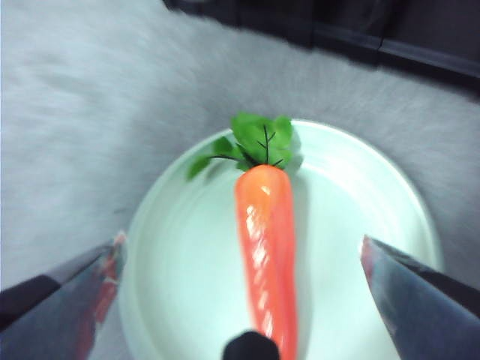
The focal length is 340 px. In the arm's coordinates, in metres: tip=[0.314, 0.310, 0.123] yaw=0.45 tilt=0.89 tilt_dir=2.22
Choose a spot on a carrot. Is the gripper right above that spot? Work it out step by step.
Carrot: at (266, 240)
Going straight down, the gripper lands at: (276, 285)
Gap right in the image ~ -0.004 m
Gap up in the image ~ 0.025 m
Image right, in the arm's axes = (cos(yaw), sin(yaw)) = (cos(0.45), sin(0.45)) = (0.900, 0.435)
Image up, in the arm's axes = (-sin(yaw), cos(yaw)) = (-0.435, 0.900)
Move = gap right * image right + gap up * image up = -0.004 * (0.900, 0.435) + 0.025 * (-0.435, 0.900) = (-0.014, 0.021) m
Target = tip + move = (0.314, 0.310) + (-0.014, 0.021) = (0.300, 0.331) m
Length of the move = sqrt((-0.014)**2 + 0.021**2) = 0.025 m
Lined up (within 0.02 m)? 0.025 >= 0.02, so no
